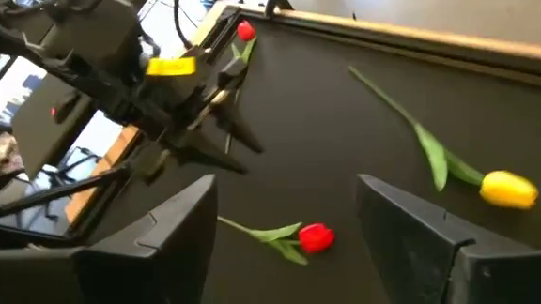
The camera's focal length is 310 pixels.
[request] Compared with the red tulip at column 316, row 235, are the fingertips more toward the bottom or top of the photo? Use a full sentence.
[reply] The fingertips are nearer the top of the photo than the red tulip at column 316, row 235.
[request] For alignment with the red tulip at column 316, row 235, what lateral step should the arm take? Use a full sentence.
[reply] The left/right displacement of the red tulip at column 316, row 235 relative to the tool tip is 6.1 cm right.
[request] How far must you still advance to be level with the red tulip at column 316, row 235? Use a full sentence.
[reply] Along the tool axis, the red tulip at column 316, row 235 sits beyond the tool tip by 25.0 cm.
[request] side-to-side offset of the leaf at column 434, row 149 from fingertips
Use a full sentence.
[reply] Lining my fingers up with the leaf at column 434, row 149 takes a sideways move of 20.3 cm right.
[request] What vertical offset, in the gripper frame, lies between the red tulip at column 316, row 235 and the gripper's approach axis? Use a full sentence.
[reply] In the tool frame, the up-or-down offset from the tool line to the red tulip at column 316, row 235 is 22.0 cm down.
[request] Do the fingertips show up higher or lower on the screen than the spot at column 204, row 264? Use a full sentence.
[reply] The fingertips are higher in the image.
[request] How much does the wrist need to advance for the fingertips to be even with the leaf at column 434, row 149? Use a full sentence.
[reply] Along the tool axis, the leaf at column 434, row 149 sits beyond the tool tip by 25.7 cm.
